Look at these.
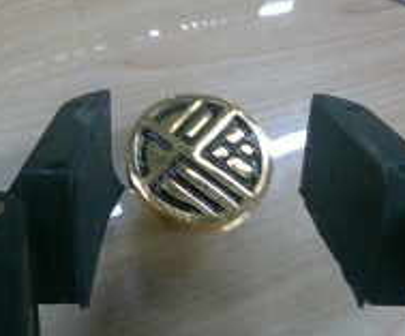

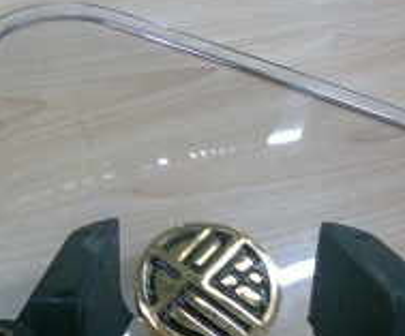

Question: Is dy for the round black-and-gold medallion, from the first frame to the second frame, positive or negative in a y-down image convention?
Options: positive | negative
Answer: positive

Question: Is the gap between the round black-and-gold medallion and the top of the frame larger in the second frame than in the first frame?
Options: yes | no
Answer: yes

